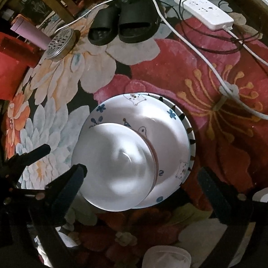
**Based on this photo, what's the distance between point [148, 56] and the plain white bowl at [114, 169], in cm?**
25.5 centimetres

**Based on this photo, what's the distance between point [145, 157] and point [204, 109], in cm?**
16.3 centimetres

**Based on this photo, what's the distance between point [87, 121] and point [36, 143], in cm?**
28.8 centimetres

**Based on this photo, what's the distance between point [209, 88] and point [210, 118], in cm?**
6.1 centimetres

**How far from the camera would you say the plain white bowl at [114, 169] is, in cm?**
16.7 centimetres

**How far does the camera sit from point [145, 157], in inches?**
6.1 inches

